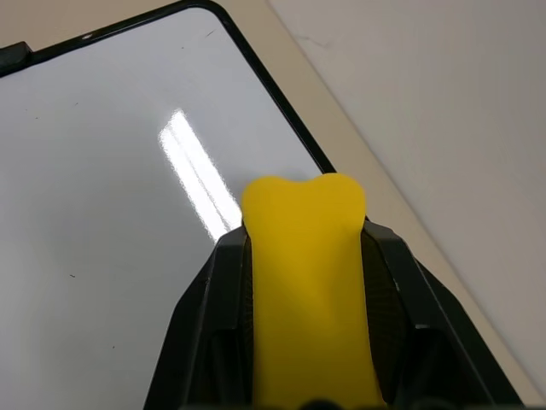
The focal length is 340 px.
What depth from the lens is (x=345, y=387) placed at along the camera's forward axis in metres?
0.071

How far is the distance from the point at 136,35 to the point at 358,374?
0.136 metres

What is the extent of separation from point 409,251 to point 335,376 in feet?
0.104

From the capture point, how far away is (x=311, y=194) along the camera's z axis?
0.090 metres

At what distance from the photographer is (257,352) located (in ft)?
0.245

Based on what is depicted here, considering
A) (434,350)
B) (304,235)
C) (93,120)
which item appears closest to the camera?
(434,350)

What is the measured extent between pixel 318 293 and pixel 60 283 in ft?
0.266

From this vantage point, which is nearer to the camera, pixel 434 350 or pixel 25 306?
pixel 434 350

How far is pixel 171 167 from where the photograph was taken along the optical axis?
0.118 meters

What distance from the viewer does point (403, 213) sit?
0.135 m

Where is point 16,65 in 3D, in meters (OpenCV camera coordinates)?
(-0.097, -0.053, 0.128)

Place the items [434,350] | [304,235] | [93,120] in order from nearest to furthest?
1. [434,350]
2. [304,235]
3. [93,120]

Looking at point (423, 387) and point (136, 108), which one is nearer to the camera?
point (423, 387)

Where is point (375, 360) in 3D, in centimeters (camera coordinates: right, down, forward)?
(2.3, 3.4, 7.3)

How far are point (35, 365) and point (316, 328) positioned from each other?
0.083m

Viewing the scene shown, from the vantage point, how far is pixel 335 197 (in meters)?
0.090

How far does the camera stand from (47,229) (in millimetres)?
109

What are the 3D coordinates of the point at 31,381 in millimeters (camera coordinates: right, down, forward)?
(-68, 51, 96)

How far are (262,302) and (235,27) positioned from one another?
11.4 centimetres

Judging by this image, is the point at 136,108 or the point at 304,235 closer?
the point at 304,235

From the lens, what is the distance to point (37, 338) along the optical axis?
0.325ft

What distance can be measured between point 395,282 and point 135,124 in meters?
0.100

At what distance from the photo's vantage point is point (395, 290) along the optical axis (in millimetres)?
66
